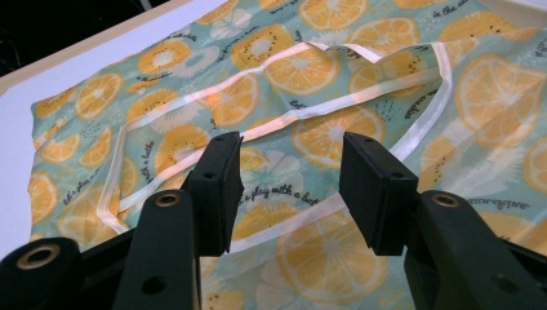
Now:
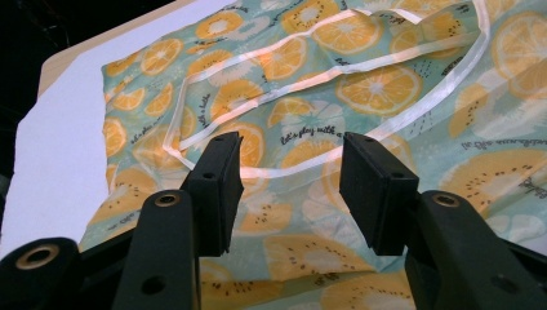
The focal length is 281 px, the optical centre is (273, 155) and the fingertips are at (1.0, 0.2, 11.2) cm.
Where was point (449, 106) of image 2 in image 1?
[415, 164]
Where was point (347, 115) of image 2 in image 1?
[305, 170]
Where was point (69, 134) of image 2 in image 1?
out of view
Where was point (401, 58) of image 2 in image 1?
[362, 99]
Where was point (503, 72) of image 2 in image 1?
[469, 123]
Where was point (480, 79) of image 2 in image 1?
[445, 131]
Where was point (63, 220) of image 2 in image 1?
out of view
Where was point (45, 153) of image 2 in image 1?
out of view
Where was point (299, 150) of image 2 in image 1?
[252, 217]
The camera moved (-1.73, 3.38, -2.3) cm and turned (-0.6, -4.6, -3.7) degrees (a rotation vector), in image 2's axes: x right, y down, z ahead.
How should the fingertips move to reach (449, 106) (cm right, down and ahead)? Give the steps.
Match in image 1: (415, 164)
Lens distortion: small
Corrected for the turn = (415, 164) rotated by (0.6, 4.6, 3.7) degrees = (444, 172)
Parallax in y = 172 - 106 = 66 px
Pixels from centre = 172 - 155 = 17 px
Depth = (focal length × move down - pixels from centre × move ahead) / parallax = (281 × 3.38 - 17 × (-2.3)) / 66 = (949.78 - (-39.1)) / 66 = 988.88 / 66 = 15.0 cm
Right of the camera = (x - centre x) × depth / focal length = (449 - 273) × 15.0 / 281 = 9.4 cm
Down from the camera = (y - centre y) × depth / focal length = (106 - 155) × 15.0 / 281 = -2.6 cm
From the fingertips = (right, down, depth) - fingertips = (9.4, -2.6, 15.0) - (1.0, 0.2, 11.2) = (8.4, -2.8, 3.8) cm
Is that point where the fingertips would close? no
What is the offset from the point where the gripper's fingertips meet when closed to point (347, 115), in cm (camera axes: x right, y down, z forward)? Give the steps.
Match in image 1: (305, 170)
Lens distortion: small
Corrected for the turn = (305, 170) rotated by (0.6, 4.6, 3.7) degrees = (327, 170)
Parallax in y = 170 - 115 = 55 px
Pixels from centre = 170 - 155 = 15 px
Depth = (focal length × move down - pixels from centre × move ahead) / parallax = (281 × 3.38 - 15 × (-2.3)) / 55 = (949.78 - (-34.5)) / 55 = 984.28 / 55 = 17.9 cm
Right of the camera = (x - centre x) × depth / focal length = (347 - 273) × 17.9 / 281 = 4.7 cm
Down from the camera = (y - centre y) × depth / focal length = (115 - 155) × 17.9 / 281 = -2.5 cm
From the fingertips = (right, down, depth) - fingertips = (4.7, -2.5, 17.9) - (1.0, 0.2, 11.2) = (3.7, -2.7, 6.7) cm
Is that point where the fingertips would close? no
